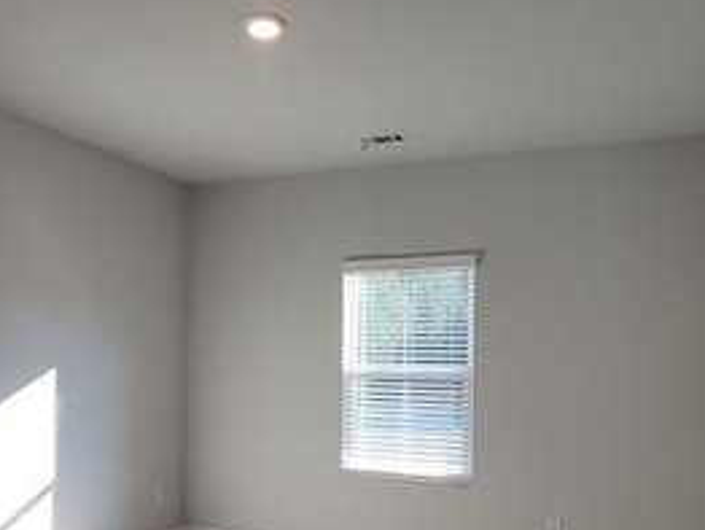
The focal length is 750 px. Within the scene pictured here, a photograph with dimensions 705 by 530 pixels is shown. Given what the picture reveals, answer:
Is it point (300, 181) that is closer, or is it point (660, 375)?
point (660, 375)

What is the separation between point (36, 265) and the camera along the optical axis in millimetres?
4049

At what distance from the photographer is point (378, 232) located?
5.06 m

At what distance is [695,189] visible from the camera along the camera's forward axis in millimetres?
4438

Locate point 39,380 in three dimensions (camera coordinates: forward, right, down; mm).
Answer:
(4013, -1784, 660)

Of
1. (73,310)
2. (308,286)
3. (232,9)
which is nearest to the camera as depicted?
(232,9)

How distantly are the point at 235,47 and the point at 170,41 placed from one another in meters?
0.26

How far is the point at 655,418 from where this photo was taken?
14.3 ft

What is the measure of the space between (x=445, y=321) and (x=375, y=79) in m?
1.87

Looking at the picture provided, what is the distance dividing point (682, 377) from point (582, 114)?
1566mm

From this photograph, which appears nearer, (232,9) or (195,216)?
(232,9)

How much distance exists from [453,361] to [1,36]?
3168 millimetres

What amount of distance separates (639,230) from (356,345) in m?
1.85

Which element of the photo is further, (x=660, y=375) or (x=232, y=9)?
(x=660, y=375)

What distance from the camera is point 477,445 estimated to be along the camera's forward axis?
4693mm

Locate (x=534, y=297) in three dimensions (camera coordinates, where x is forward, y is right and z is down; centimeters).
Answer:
(468, 107, 22)

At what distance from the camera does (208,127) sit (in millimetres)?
4219

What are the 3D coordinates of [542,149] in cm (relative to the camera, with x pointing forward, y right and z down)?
(474, 111, -67)

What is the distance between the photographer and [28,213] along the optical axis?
4.02 metres

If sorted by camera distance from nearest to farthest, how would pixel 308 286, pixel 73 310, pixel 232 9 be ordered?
pixel 232 9, pixel 73 310, pixel 308 286

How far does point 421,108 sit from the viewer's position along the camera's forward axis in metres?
3.99

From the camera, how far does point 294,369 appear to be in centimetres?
516

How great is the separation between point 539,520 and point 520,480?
0.85 ft
